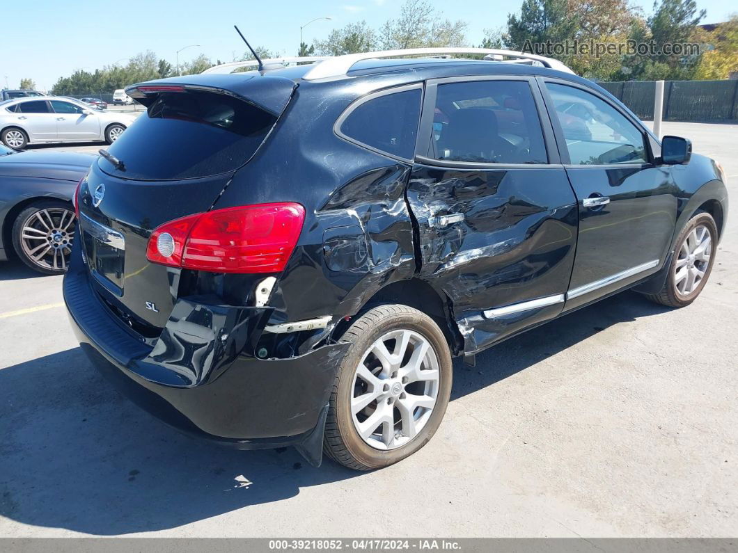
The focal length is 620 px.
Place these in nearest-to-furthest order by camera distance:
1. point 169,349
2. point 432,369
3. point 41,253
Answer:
1. point 169,349
2. point 432,369
3. point 41,253

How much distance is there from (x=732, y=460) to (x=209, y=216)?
2747 millimetres

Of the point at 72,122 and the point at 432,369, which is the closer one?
the point at 432,369

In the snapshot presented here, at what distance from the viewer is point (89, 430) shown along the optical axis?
334 cm

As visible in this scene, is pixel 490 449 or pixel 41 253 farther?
pixel 41 253

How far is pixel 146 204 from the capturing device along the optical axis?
2.66 metres

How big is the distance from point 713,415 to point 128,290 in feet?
10.4

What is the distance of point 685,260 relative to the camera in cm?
489

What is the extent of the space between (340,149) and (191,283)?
33.6 inches

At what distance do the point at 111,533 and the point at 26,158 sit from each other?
4801mm

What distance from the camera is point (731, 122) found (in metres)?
31.5

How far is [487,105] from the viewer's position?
11.1ft

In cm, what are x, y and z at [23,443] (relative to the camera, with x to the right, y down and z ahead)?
(-180, 87, 322)

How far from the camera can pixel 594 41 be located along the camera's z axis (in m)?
49.2

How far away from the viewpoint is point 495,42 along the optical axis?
173 feet

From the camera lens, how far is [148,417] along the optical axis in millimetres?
3461

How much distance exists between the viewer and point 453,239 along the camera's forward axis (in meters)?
3.04

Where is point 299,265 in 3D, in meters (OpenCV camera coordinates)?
(-0.28, -0.04, 2.49)

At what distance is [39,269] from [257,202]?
4.36m

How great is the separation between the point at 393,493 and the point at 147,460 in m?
1.25

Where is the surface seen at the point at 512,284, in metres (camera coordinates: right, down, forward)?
(0.79, 0.04, 3.39)

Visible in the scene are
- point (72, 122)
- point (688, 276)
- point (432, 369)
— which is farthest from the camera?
point (72, 122)
